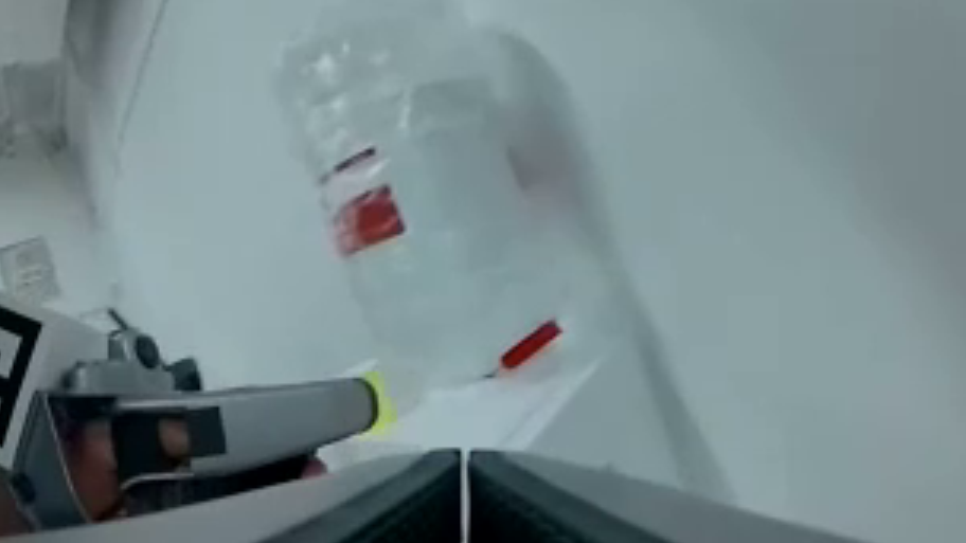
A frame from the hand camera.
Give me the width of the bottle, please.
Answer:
21.9 centimetres
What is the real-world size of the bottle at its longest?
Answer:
44.7 centimetres
